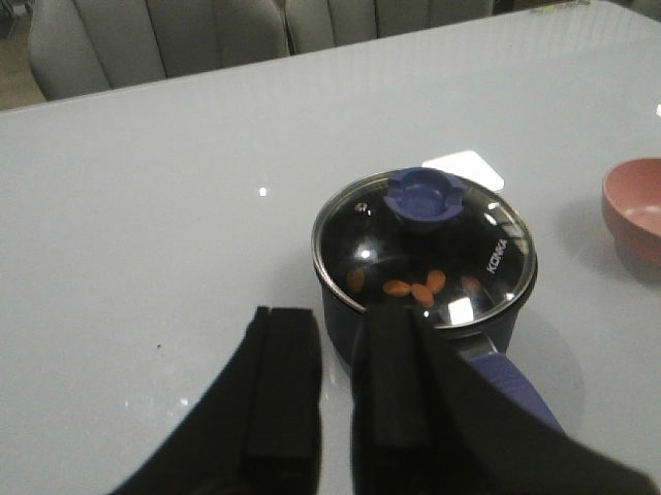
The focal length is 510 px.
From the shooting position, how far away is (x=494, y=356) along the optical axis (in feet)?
1.085

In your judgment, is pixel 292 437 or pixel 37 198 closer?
pixel 292 437

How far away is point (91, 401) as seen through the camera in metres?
0.412

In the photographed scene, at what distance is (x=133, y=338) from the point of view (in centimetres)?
45.8

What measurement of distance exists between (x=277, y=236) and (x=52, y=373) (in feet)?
0.791

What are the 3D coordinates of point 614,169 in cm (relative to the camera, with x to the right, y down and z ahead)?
(27.9, -5.4, 50.5)

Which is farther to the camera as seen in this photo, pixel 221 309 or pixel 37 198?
pixel 37 198

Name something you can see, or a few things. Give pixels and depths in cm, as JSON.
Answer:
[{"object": "ham", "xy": [413, 290], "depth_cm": 36.2}, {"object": "pot", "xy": [341, 310], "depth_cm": 37.0}]

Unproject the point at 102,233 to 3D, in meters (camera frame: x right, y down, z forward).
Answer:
(-0.255, 0.010, 0.570)

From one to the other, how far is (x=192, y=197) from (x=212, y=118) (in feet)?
0.637

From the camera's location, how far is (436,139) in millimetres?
684

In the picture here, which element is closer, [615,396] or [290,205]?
[615,396]

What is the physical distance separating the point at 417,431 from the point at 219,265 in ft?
1.503

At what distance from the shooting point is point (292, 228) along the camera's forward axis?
0.558 meters

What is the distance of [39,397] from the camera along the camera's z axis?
418mm

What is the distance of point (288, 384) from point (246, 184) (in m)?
0.556

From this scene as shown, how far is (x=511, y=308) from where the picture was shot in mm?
351

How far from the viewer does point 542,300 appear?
0.463m
